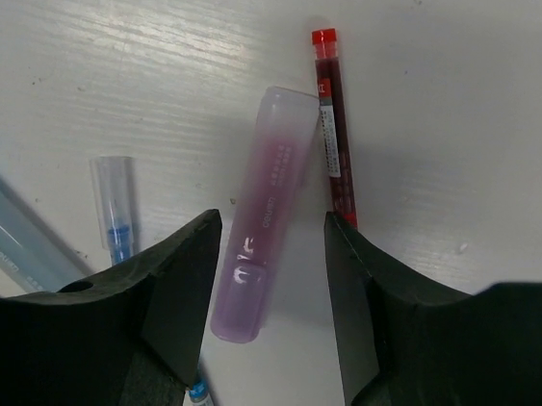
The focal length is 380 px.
gripper opening for the purple highlighter ... 0.023 m.
length (the purple highlighter) ... 0.116 m.
sensor-to-thin red pen distance ... 0.156 m.
